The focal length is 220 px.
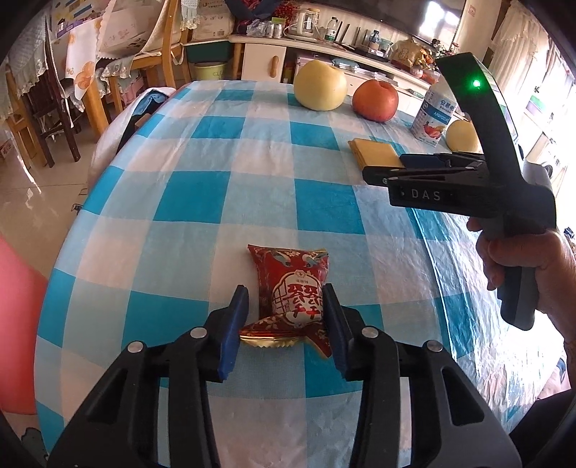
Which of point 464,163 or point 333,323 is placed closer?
point 333,323

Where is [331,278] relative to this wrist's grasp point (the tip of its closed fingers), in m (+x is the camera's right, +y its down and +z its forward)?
(0.031, -0.006, 0.011)

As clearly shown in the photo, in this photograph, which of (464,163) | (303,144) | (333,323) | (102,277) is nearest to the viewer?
(333,323)

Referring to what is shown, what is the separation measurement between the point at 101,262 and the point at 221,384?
0.119m

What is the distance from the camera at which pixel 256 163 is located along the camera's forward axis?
0.195 metres

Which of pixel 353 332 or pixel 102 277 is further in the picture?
pixel 102 277

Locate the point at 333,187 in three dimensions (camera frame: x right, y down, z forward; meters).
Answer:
(0.044, -0.043, 0.193)

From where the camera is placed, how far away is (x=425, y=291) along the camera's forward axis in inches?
5.73

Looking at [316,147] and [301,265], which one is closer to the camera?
[301,265]

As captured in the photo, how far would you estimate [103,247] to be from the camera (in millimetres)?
125

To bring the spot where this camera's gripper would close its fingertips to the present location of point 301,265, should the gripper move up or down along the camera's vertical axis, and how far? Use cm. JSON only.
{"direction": "up", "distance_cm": 1.9}

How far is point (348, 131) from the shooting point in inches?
10.32

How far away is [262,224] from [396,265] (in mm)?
108

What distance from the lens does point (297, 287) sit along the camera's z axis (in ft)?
0.359

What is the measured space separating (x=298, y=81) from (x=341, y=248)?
243 mm

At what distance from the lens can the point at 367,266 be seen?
0.497 feet

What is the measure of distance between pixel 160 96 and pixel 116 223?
264 mm

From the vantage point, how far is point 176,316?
0.113 m

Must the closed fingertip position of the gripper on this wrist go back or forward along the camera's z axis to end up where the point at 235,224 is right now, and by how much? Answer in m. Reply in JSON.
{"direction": "forward", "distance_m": 0.024}

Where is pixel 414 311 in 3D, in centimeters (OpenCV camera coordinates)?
(9.5, 5.6, 13.5)

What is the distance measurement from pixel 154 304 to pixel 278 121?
240mm

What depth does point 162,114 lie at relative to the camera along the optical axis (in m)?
0.229

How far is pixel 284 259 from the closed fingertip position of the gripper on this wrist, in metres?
0.023

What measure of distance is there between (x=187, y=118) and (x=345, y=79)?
223 mm

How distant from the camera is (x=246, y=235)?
0.495 ft

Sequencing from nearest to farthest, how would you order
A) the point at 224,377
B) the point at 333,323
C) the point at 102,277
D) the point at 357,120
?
the point at 224,377 → the point at 333,323 → the point at 102,277 → the point at 357,120

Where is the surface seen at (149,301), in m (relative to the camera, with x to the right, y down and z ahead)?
(-0.083, 0.041, 0.114)
